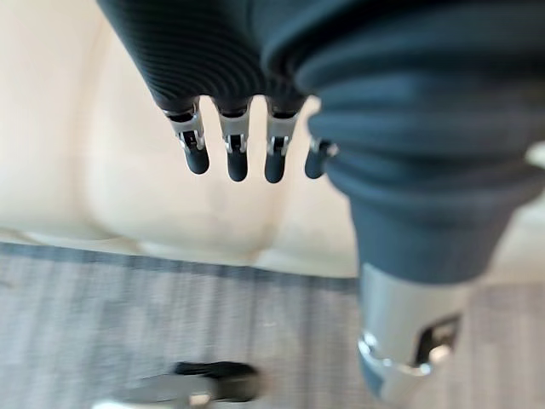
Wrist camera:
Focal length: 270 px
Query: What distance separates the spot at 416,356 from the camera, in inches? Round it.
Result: 3 in.
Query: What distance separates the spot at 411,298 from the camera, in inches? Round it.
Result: 3 in.
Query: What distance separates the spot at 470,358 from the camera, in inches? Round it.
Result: 26 in.
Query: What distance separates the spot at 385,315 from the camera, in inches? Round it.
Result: 3 in.
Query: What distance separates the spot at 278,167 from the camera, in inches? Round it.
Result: 7 in.
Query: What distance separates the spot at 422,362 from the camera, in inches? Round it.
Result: 3 in.
